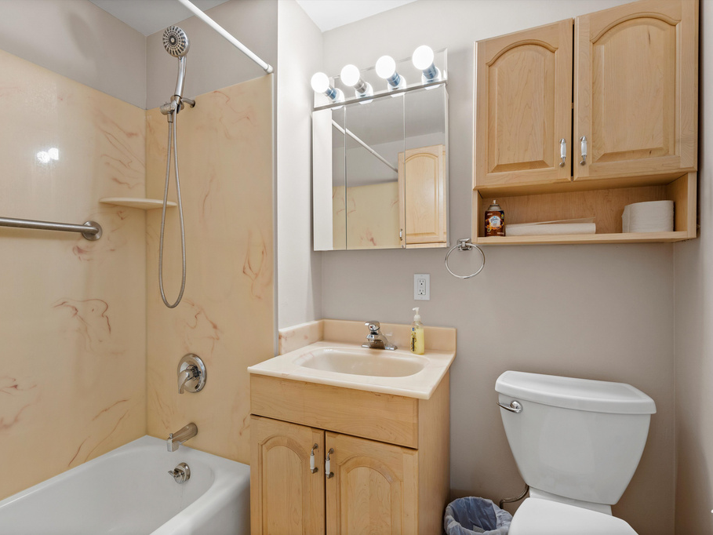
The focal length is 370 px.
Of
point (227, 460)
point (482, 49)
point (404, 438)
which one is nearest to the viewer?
point (404, 438)

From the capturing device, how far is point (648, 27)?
3.80 feet

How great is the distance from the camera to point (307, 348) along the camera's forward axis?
5.41 feet

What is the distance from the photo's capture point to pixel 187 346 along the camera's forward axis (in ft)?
5.64

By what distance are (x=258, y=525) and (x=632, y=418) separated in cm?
130

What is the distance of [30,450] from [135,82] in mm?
1664

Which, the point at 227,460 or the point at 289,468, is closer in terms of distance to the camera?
the point at 289,468

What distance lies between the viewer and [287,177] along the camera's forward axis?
1.61 m

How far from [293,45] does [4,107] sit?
1.12 metres

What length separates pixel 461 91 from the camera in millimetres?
1586

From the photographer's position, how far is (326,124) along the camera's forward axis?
5.86 ft

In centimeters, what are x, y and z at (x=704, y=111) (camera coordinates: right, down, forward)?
(102, -46, 112)

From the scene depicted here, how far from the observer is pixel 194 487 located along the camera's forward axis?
156 cm

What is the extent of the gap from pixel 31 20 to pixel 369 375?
6.29 ft

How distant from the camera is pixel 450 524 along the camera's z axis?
137 cm

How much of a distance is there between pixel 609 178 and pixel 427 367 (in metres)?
0.86

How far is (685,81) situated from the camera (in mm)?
1120

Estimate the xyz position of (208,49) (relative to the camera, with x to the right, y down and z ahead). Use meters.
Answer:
(-0.68, -1.01, 1.69)

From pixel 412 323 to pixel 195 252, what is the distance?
103 centimetres

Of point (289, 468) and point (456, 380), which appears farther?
point (456, 380)

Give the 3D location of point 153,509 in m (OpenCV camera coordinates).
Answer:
(-0.88, 1.04, 1.58)

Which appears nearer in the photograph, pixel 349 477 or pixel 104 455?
pixel 349 477

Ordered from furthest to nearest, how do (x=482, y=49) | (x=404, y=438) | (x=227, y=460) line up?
(x=227, y=460), (x=482, y=49), (x=404, y=438)
